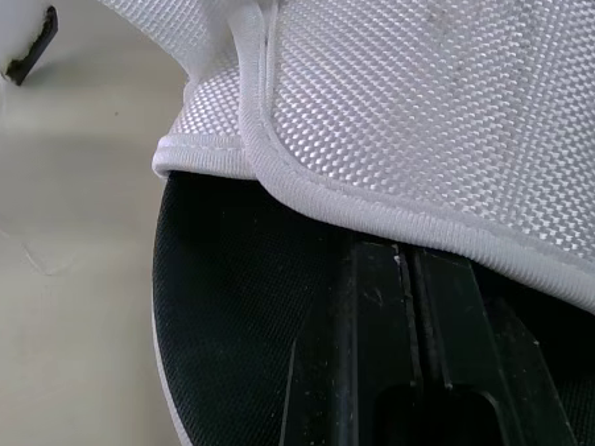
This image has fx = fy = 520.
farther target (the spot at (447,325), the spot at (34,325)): The spot at (34,325)
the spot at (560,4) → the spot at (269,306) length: 7.9 cm
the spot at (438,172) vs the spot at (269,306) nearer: The spot at (438,172)
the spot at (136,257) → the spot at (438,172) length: 8.0 cm
